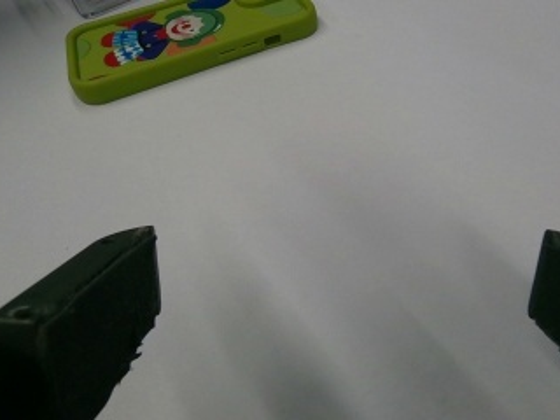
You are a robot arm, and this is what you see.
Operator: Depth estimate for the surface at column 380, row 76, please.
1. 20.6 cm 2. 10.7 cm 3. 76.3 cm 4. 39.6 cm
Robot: 1
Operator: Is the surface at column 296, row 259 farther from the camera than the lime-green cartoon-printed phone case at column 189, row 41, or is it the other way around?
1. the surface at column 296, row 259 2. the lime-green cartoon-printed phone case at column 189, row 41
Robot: 2
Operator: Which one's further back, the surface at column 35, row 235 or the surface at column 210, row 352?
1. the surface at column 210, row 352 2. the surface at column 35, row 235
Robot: 2
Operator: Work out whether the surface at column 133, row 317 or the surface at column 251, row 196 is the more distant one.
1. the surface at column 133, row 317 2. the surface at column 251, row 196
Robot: 2
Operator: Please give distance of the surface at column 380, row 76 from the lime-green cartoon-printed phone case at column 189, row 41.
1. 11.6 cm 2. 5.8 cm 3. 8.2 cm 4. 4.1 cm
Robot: 1
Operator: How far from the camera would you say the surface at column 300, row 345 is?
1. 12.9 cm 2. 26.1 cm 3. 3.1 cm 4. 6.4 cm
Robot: 1
